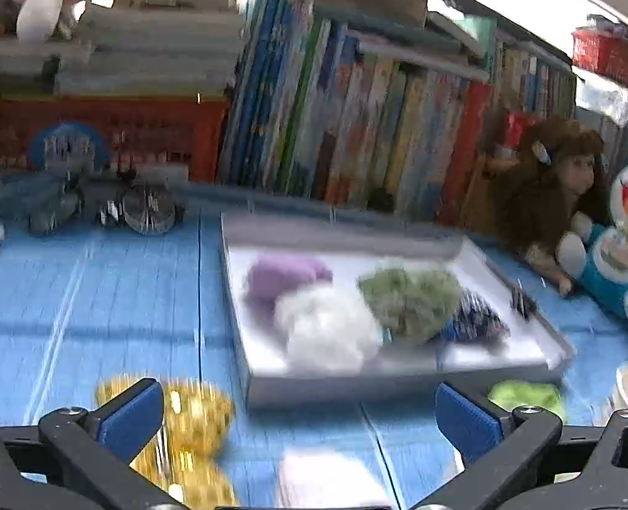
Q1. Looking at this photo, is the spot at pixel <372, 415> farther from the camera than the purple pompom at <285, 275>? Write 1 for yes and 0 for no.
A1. 0

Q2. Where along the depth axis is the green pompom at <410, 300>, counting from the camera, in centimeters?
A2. The distance from the camera to the green pompom at <410, 300> is 36.2 centimeters.

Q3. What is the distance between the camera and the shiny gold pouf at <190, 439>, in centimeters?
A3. Seen from the camera, the shiny gold pouf at <190, 439> lies at a depth of 21.5 centimeters.

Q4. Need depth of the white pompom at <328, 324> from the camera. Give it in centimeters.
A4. Measured from the camera, the white pompom at <328, 324> is 32.8 centimeters away.

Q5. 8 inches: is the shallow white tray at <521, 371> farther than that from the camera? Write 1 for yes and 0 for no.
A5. 1

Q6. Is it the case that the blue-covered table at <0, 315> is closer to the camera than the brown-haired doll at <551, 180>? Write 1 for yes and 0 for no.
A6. 1

